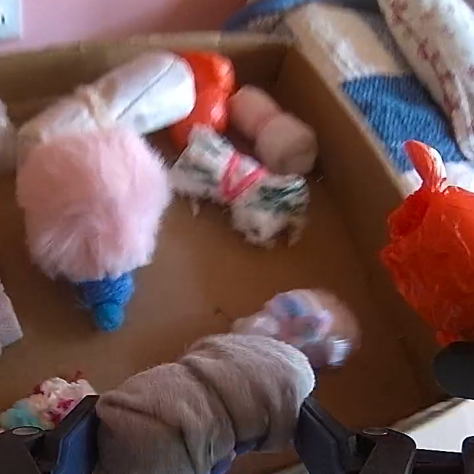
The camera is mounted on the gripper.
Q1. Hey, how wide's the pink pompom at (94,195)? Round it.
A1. approx. 6 cm

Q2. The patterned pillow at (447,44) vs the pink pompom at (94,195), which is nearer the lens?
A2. the pink pompom

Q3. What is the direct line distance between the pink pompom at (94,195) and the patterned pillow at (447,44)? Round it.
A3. approx. 60 cm

